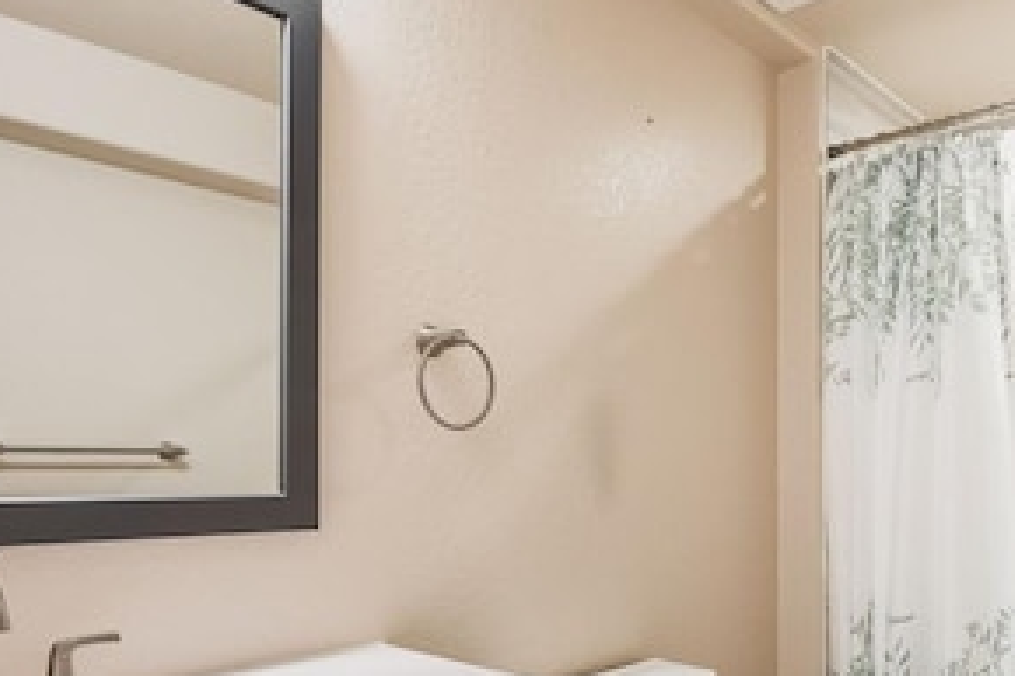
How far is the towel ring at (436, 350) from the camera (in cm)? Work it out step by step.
Opposite edges: (456, 327), (456, 433)
Physical size ≈ 18.9 cm
Size in the image = 433 - 327 = 106 px
Focal length ≈ 900 px
Distance from the camera = focal length × physical size / size in the image = 900 × 18.9 / 106 = 160.5 cm
